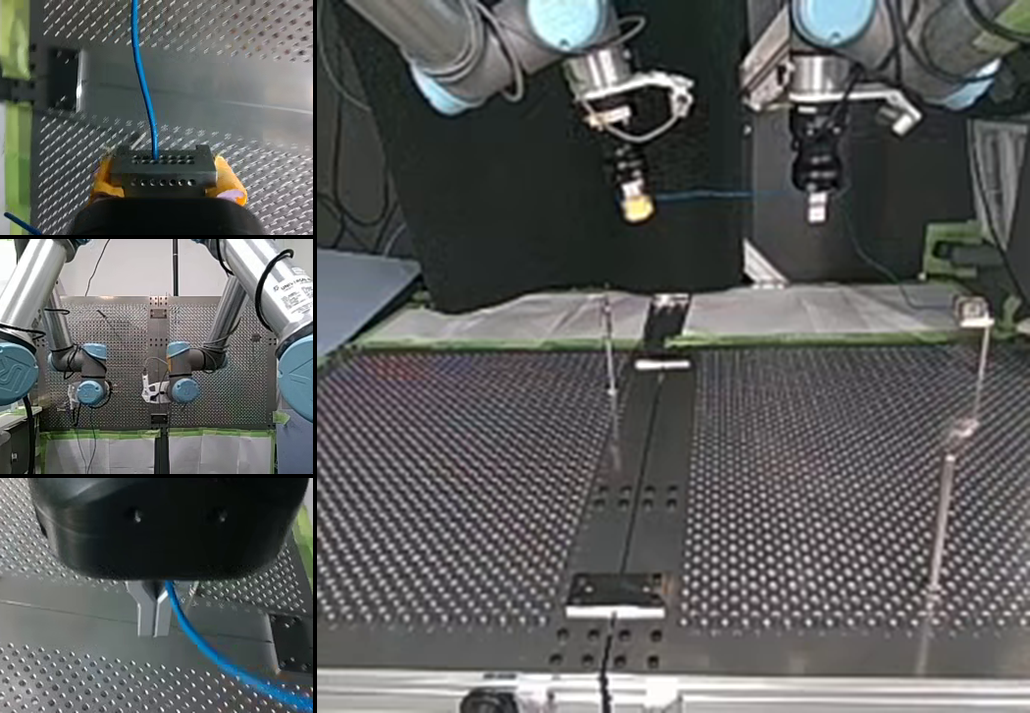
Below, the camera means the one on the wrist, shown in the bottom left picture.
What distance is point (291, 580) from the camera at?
0.657 meters
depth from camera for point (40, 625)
0.506 meters
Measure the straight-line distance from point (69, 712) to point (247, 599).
0.330 meters
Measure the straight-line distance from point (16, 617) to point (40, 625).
0.035 meters
